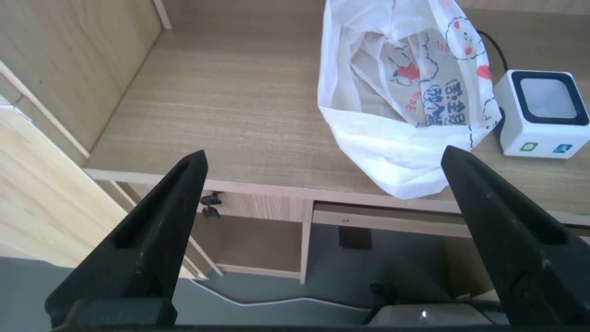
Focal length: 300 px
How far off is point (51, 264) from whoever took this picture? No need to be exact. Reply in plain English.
Looks like 1071 millimeters.
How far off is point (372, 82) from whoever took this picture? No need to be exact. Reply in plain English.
Looks like 509 millimeters.
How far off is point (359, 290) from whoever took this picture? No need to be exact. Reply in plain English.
Looks like 1019 millimeters.
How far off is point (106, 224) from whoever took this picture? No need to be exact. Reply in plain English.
Looks like 611 millimeters.
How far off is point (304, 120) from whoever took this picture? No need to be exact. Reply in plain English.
Looks like 468 millimeters.
